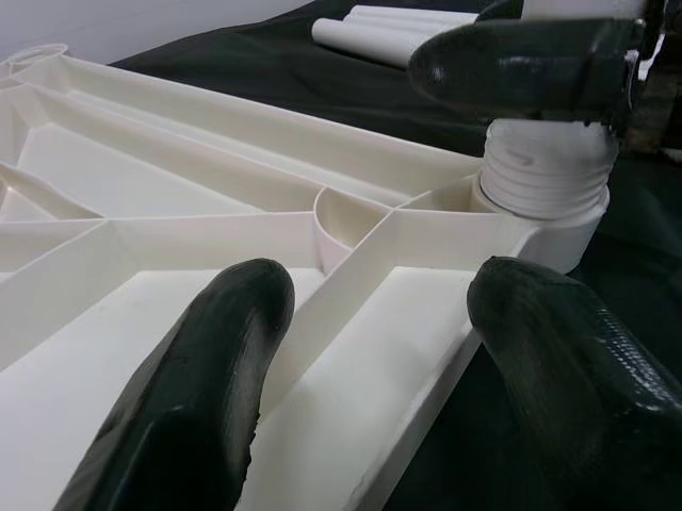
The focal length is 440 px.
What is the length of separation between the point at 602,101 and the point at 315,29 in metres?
0.35

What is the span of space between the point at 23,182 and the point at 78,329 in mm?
124

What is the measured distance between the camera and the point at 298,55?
379 mm

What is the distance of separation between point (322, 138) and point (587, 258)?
0.424 feet

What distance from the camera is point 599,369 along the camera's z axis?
0.06 meters

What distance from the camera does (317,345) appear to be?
0.14 meters

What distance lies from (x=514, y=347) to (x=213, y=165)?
0.19 metres

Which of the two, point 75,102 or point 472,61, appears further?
point 75,102

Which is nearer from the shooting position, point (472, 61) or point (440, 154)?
point (472, 61)

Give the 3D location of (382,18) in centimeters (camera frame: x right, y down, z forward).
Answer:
(3.3, -21.7, 39.7)

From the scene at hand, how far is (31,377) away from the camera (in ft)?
0.48

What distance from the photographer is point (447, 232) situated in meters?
0.17

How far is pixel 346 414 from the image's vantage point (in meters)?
0.13

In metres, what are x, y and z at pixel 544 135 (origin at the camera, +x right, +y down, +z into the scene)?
(0.065, -0.039, 0.143)

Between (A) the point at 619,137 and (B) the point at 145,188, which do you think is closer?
(A) the point at 619,137

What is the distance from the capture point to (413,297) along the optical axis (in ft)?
0.52

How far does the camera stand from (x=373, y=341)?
14.7 centimetres

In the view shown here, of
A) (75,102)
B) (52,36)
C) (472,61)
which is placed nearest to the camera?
(472,61)

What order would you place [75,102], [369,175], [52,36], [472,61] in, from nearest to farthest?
[472,61], [369,175], [75,102], [52,36]

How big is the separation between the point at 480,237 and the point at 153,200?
0.556ft

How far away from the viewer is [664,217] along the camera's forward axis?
0.619 feet

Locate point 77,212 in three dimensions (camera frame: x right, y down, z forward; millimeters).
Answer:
(-132, -21, 212)

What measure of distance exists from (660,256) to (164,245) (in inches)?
8.03
